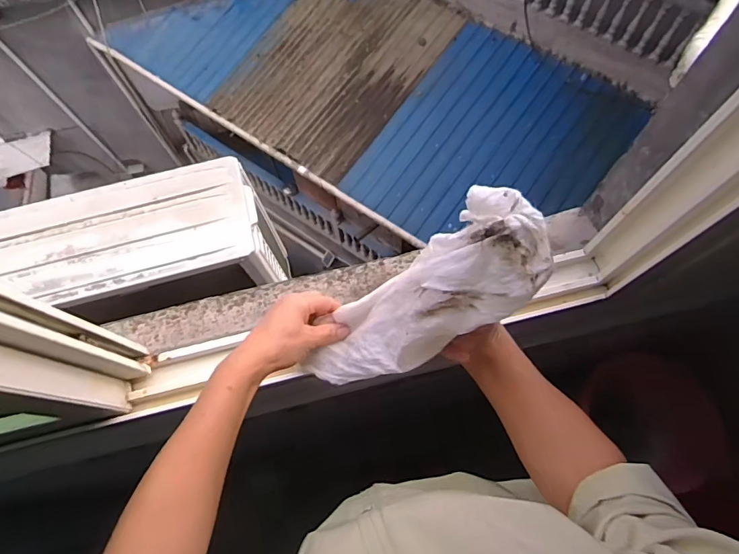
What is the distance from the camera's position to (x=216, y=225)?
3.108 ft

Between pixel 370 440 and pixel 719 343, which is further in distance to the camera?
pixel 719 343

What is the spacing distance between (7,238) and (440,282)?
3.398 feet

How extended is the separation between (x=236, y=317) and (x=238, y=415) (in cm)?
28.3

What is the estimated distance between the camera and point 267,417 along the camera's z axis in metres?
0.539

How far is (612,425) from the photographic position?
1.051m

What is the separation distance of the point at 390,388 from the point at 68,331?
0.371 metres

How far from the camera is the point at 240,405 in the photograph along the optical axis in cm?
40.3

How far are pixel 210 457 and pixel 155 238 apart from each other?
2.300ft

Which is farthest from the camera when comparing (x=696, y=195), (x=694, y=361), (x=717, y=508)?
(x=694, y=361)

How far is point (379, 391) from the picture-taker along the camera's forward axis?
0.571 m

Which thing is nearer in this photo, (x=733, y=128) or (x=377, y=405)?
(x=733, y=128)

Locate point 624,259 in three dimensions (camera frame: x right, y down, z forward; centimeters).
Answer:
(33.4, -2.3, 58.2)

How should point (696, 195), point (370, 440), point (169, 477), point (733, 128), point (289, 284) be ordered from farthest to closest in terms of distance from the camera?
1. point (289, 284)
2. point (370, 440)
3. point (696, 195)
4. point (733, 128)
5. point (169, 477)

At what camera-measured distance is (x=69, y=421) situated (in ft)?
1.827

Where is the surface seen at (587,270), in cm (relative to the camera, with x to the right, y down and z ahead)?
(32.6, -1.0, 66.3)

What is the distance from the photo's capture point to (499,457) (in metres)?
0.535

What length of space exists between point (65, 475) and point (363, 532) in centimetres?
122.4

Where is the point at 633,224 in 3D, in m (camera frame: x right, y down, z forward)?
(0.324, -0.065, 0.545)

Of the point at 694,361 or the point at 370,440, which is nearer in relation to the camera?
the point at 370,440

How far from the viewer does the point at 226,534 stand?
47.8 cm

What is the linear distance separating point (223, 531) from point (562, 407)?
37.8 centimetres

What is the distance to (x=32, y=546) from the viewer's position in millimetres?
1102
